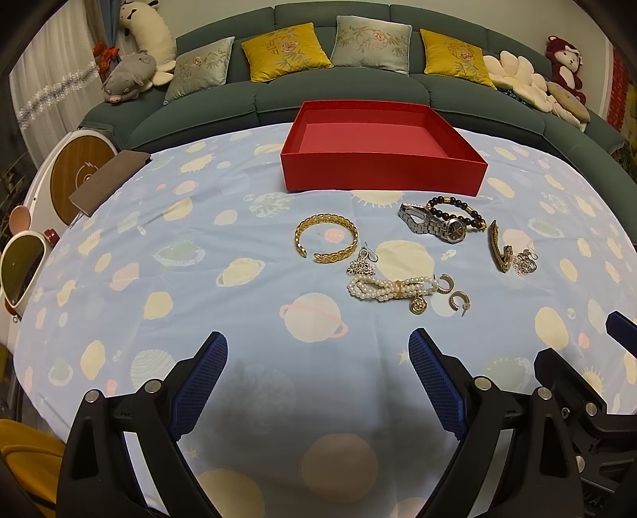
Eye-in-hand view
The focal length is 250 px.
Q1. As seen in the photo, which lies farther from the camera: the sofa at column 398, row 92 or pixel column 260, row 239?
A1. sofa at column 398, row 92

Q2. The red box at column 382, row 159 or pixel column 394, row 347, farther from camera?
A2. red box at column 382, row 159

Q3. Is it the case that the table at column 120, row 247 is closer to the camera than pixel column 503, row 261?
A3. No

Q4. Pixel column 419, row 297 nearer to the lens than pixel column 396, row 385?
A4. No

